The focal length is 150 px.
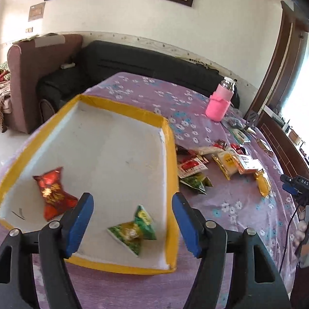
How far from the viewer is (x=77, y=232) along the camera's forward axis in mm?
68

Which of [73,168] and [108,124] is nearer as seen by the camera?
[73,168]

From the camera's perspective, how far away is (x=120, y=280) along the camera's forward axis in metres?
0.126

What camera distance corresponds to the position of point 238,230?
0.238 m

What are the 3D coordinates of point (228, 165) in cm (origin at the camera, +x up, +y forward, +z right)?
(-2.7, 34.8, 19.2)

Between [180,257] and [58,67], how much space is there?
66.21 inches

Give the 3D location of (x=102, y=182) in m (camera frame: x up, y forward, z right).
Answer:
(-0.044, 0.216, -0.079)

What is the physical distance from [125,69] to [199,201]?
59.52 inches

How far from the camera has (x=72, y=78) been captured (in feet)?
3.652

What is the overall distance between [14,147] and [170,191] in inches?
58.20

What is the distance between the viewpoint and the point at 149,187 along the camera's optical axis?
9.56 inches

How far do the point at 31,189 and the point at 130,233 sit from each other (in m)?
0.154

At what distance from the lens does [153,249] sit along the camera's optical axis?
0.557ft

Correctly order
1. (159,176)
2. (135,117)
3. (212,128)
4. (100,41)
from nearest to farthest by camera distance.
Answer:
(159,176) < (135,117) < (212,128) < (100,41)

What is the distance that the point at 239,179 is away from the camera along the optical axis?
0.354 metres

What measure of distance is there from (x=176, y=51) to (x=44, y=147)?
1760mm

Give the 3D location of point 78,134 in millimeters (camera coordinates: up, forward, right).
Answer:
(41, 265, -148)

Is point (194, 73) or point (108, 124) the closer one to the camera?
point (108, 124)

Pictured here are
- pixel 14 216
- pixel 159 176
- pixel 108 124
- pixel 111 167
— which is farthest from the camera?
pixel 108 124

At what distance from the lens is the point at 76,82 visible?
1.149m

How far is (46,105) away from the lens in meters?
1.013

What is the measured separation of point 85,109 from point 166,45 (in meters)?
1.600

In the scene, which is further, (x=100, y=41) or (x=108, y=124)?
(x=100, y=41)
